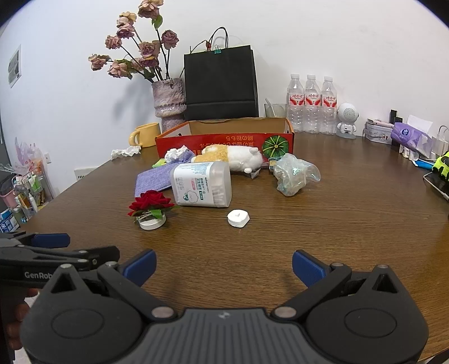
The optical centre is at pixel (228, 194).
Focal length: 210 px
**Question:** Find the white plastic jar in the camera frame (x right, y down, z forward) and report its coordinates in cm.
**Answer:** (-3.2, -2.3, 29.7)

